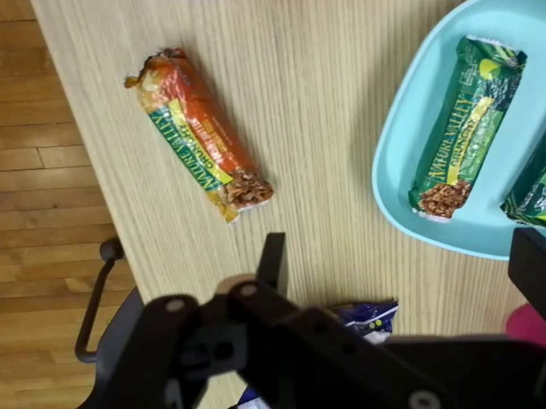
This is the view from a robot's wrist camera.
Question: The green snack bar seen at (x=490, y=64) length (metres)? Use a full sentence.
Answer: From one end to the other, the green snack bar seen at (x=490, y=64) is roughly 0.129m.

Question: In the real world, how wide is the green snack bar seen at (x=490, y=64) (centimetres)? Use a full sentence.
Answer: The width of the green snack bar seen at (x=490, y=64) is 4.0cm.

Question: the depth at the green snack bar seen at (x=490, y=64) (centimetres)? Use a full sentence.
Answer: Relative to the camera, the green snack bar seen at (x=490, y=64) sits at a depth of 26.5cm.

